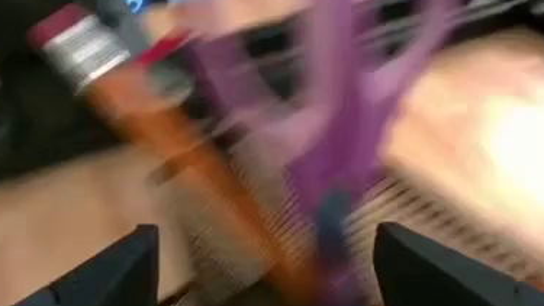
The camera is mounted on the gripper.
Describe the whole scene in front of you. The view is blurry, with a purple object that looks like scissors and an orange pencil with a pinkish-red end standing in what looks like a mesh holder. My two dark gripper fingers show at the bottom edge. Behind them are a light wood-coloured surface, some dark areas and a bright glare on the right.
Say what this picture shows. It shows a blurry close-up of an orange pencil and what look like purple scissors in a mesh holder, with dark gripper fingers at the bottom.
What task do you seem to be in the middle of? I seem to be picking up or moving around stationery at a mesh holder.
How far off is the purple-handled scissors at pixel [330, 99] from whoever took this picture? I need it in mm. Around 117 mm.
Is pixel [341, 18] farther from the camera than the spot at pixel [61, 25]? No.
